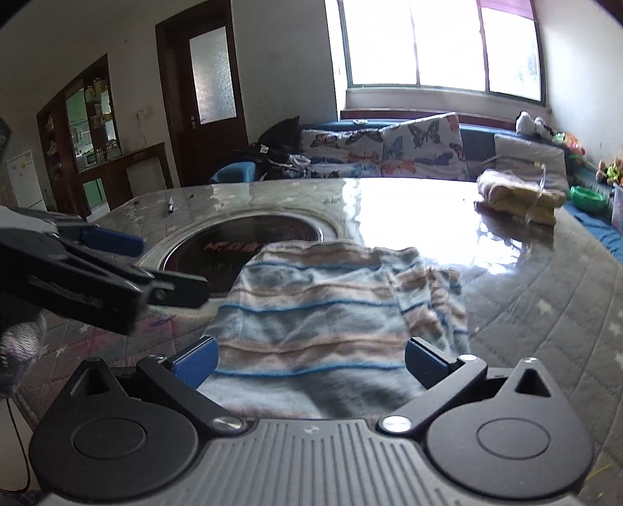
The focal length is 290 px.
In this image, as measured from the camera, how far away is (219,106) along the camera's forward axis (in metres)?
2.474

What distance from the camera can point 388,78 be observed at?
2.314 metres

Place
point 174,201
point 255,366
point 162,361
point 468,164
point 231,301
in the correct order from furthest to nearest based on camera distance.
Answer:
1. point 468,164
2. point 174,201
3. point 231,301
4. point 255,366
5. point 162,361

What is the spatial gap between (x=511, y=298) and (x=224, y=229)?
1.429 feet

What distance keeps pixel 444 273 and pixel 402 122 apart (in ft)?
6.568

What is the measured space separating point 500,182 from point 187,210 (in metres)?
0.630

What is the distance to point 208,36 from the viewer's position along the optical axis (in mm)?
2023

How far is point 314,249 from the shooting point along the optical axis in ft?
0.994

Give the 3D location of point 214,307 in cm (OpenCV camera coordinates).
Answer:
(-9.9, 3.9, 28.8)

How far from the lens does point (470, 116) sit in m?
1.889

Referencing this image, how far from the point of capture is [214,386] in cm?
17.9

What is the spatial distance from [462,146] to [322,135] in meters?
0.987

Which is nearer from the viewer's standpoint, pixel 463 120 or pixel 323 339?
pixel 323 339

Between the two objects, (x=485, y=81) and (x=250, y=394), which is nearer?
(x=250, y=394)

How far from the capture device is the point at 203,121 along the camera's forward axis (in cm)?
257.2

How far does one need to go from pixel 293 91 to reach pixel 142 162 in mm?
1827

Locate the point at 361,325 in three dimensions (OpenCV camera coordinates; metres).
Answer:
(0.036, 0.039, 0.200)

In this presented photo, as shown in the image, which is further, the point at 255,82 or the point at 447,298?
the point at 255,82

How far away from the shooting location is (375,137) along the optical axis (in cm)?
178.7

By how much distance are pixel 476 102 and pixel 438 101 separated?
1.251ft

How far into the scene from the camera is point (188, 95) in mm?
2384

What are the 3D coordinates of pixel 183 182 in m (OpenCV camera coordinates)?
(-1.309, -0.896, 2.701)

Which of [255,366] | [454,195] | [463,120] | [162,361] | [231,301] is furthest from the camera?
[463,120]
